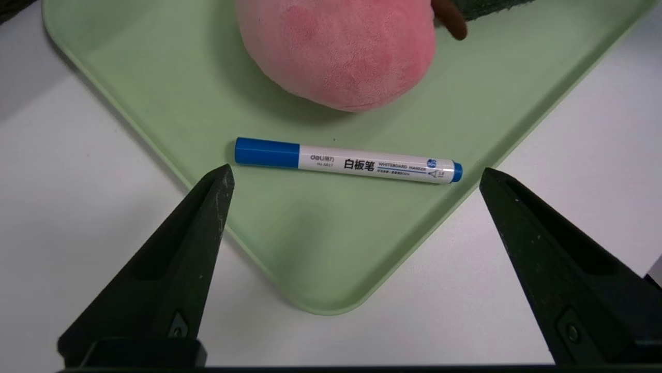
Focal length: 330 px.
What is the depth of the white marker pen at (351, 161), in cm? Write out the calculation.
Physical span ≈ 14.3 cm
Edge pixels: (235, 150), (462, 172)
Span in the image = √((462 − 235)² + (172 − 150)²) = 228 px
Depth = focal length × physical span / span in the image = 330 × 14.3 / 228 = 20.7 cm
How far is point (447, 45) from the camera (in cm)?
23.9
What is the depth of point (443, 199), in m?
0.23
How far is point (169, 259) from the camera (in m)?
0.08
